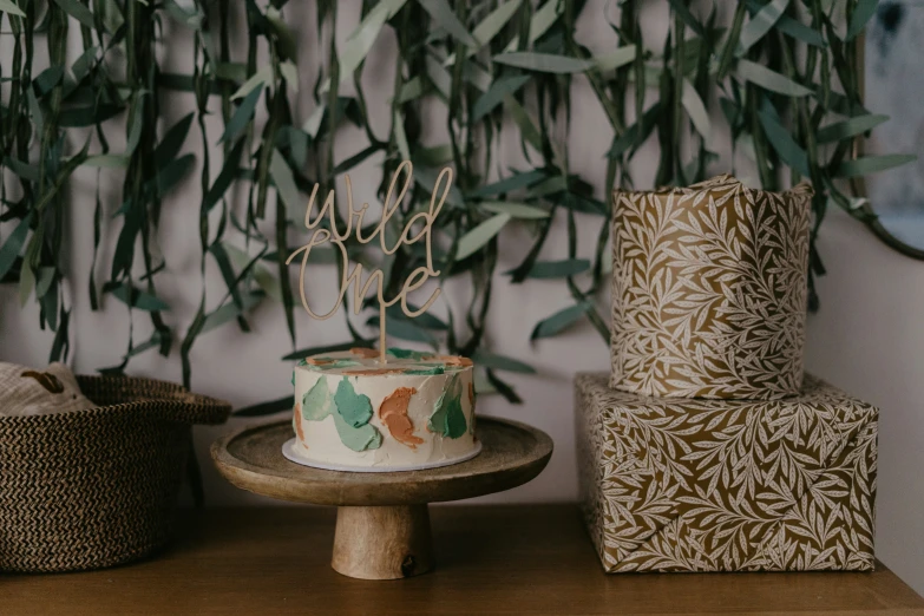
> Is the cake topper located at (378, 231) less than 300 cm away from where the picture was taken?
yes
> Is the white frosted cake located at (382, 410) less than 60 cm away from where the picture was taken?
no
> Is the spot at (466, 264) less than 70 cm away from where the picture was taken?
no
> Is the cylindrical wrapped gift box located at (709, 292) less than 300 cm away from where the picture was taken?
yes
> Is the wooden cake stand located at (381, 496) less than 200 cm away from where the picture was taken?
yes
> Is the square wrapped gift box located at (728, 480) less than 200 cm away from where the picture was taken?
yes
